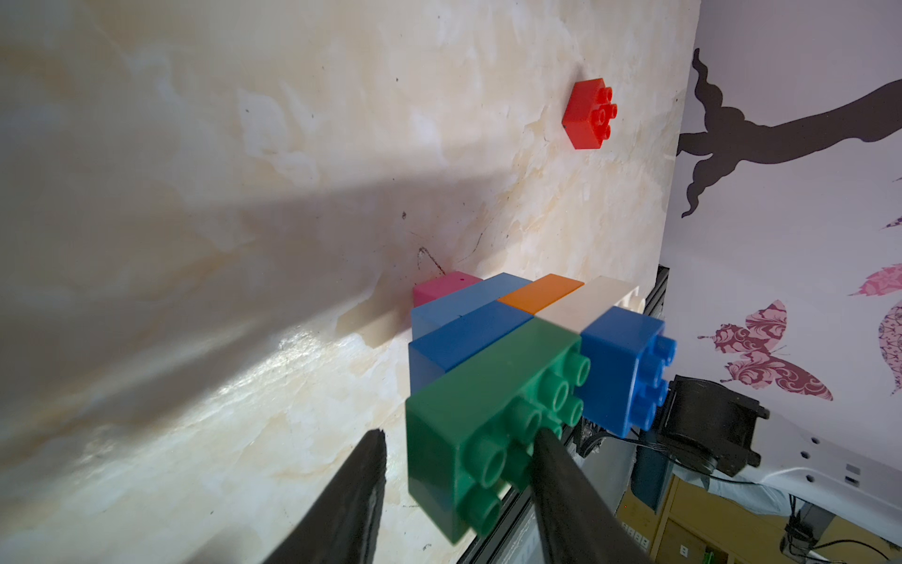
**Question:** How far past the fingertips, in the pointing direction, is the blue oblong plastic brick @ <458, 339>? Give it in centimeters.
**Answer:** 2.6 cm.

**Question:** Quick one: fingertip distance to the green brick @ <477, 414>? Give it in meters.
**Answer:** 0.024 m.

